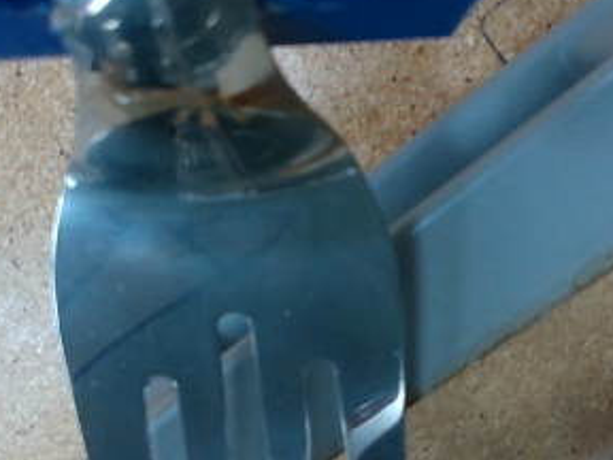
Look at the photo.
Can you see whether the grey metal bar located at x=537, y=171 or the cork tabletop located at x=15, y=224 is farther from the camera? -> I'd go with the cork tabletop.
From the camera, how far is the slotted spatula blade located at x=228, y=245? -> Depth: 3.1 inches.
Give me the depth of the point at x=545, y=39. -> Looks like 4.8 inches.
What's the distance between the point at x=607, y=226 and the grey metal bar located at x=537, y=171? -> It's about 0.5 inches.
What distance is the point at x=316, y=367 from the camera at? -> 3.4 inches, roughly.
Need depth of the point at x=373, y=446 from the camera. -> Depth: 3.4 inches.
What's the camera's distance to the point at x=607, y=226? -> I'd say 3.5 inches.
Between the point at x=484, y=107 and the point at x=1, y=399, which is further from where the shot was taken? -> The point at x=1, y=399 is the more distant one.
